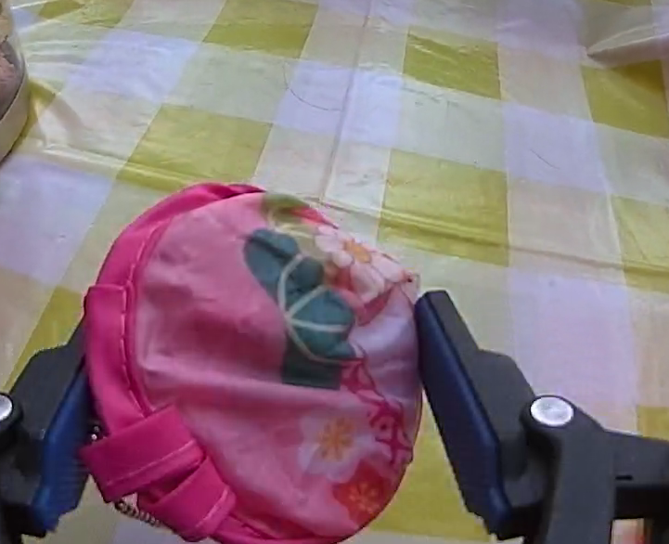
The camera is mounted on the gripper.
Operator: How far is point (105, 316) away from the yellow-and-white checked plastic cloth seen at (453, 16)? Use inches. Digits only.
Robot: 11.9
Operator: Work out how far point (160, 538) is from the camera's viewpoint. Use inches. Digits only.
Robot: 6.2
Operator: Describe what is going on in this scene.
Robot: A dark two-fingered gripper has its fingers on either side of a pink fabric pouch with a floral print and a bow-like trim. Below and behind it is a shiny tablecloth with yellow-green and white checks. Part of another object shows at the upper left edge.
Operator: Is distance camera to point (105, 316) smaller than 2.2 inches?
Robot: No.
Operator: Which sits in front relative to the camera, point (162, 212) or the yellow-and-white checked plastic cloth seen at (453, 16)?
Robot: point (162, 212)
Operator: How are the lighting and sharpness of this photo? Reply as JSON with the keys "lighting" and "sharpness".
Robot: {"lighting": "bright enough to see clearly, with a sheen on the tablecloth", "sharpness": "slightly soft, but the main objects are clear"}
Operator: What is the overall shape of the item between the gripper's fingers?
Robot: Rounded, roughly circular
